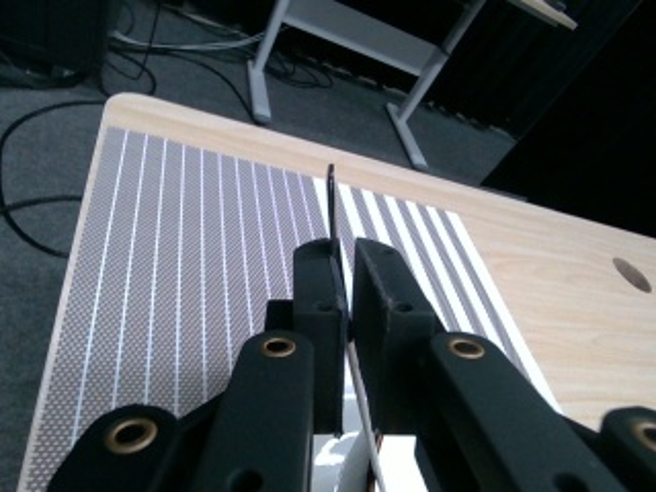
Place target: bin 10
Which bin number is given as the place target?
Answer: Bin 10
Work out how far point (31, 230) is from point (199, 162). Measure in centimetres.
Answer: 86.1
Next, the distance between point (70, 281) and point (324, 195). Measure in centimetres.
Answer: 19.3
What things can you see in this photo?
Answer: A black gripper, a thin dark object between its jaws, a striped sheet, a wooden table, metal furniture legs and some cables.
the mat seen at (177, 255) further than 40 centimeters from cam
Answer: no
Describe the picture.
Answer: A black gripper with its jaws nearly closed on a thin object is held over a light wooden table with a striped sheet on it, with cables and metal furniture legs on the floor behind.
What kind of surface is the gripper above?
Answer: It is above a light wooden tabletop partly covered by a grey and white striped sheet.
Checking: how far is point (482, 35) from the mat seen at (177, 255) in centimetres?
Answer: 248.8
